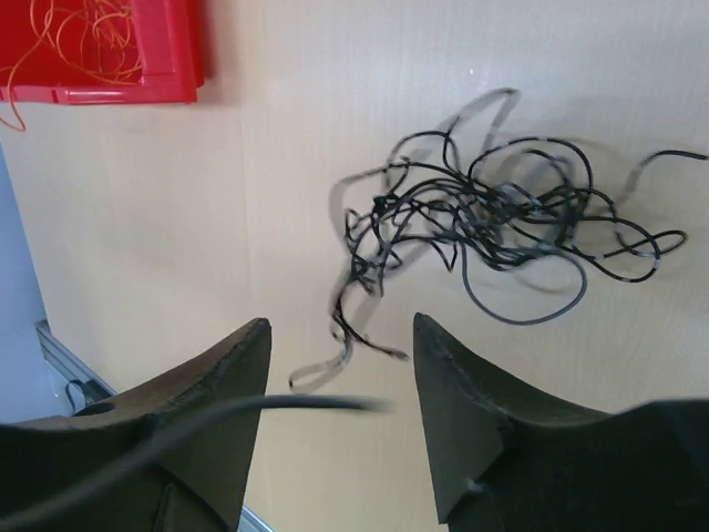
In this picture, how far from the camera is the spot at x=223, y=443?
9.7 cm

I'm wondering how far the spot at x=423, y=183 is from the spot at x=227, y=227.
16.2 cm

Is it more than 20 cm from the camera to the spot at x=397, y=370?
Yep

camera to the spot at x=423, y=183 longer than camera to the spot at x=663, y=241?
Yep

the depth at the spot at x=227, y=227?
31.0 cm

